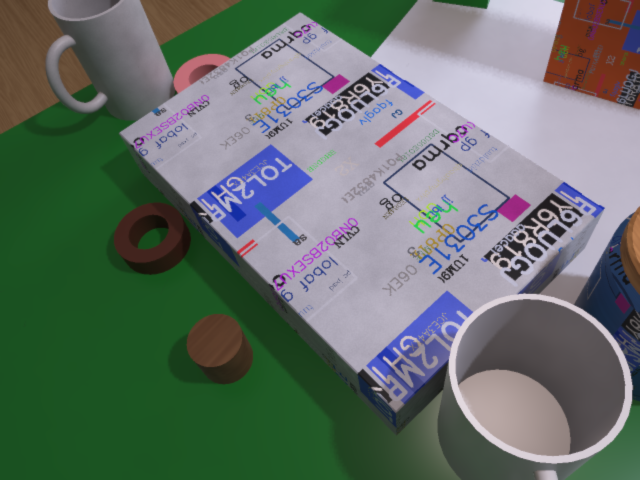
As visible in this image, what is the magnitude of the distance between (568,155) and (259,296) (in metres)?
0.270

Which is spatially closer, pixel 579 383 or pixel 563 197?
pixel 579 383

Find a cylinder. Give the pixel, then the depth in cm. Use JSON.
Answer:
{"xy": [220, 348], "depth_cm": 38.4}

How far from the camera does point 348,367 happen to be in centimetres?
35.3

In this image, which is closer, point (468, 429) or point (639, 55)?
point (468, 429)

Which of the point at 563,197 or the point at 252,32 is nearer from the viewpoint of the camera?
the point at 563,197

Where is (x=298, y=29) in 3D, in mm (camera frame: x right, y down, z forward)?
(-19, -183, 514)

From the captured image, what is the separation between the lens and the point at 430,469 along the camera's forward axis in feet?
1.188

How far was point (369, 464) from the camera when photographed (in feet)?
1.206

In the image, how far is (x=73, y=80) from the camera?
1929 mm

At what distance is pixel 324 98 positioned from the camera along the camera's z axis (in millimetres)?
466

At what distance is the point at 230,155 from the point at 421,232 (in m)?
0.157

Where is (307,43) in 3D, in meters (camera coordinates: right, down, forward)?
(-0.011, -0.167, 0.503)

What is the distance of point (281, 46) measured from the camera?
1.655ft

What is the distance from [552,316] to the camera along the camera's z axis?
30.7 centimetres

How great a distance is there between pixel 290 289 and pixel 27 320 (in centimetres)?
21.9

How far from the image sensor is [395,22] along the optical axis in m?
0.585

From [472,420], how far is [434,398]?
0.116 meters
